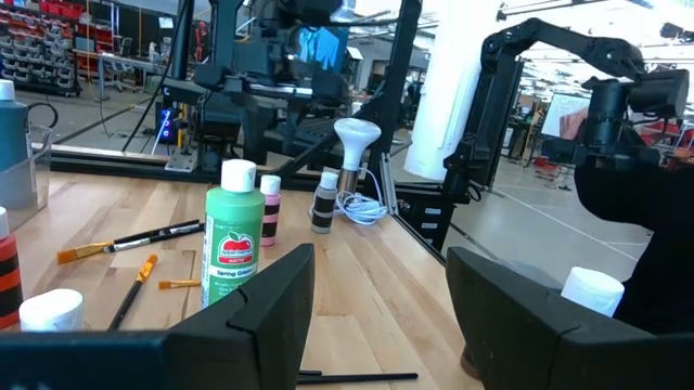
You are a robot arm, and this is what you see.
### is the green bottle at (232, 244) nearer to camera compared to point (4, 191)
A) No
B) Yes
B

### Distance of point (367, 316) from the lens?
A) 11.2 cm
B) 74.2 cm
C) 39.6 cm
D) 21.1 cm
C

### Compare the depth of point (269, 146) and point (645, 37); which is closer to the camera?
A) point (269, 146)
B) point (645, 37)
A

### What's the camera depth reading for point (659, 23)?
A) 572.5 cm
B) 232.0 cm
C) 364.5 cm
C

